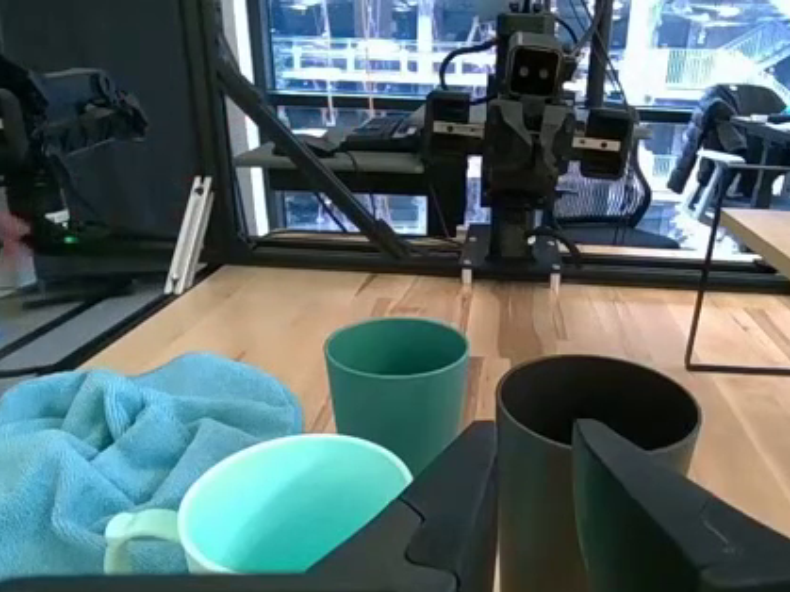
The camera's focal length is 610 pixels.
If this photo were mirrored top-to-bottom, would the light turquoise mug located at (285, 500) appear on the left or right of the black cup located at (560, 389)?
Left
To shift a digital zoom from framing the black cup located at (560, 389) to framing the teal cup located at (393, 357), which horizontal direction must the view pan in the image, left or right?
Left
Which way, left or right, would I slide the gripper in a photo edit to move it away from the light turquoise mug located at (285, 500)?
Right
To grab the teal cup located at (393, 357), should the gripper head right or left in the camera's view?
Left
